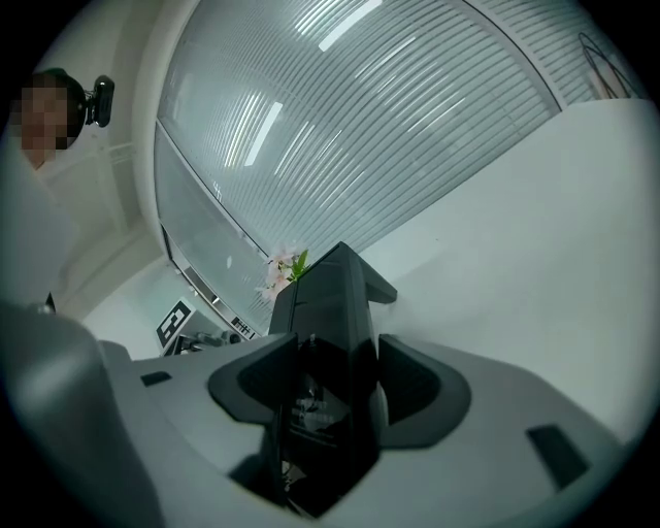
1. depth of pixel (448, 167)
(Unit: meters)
0.294 m
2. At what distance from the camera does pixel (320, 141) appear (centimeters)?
37.0 cm
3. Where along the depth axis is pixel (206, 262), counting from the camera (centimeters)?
97.6 cm
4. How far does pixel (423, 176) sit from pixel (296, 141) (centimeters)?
36.2 cm
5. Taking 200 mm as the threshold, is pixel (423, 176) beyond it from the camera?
yes
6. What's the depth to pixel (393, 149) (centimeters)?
32.3 cm
